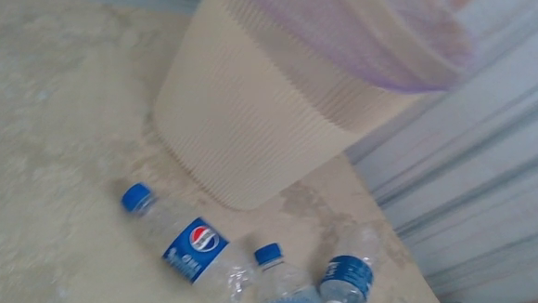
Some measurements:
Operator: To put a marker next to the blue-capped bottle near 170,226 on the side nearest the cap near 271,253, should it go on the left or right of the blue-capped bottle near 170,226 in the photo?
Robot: right
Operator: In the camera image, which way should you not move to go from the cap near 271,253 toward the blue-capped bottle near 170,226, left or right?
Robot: right
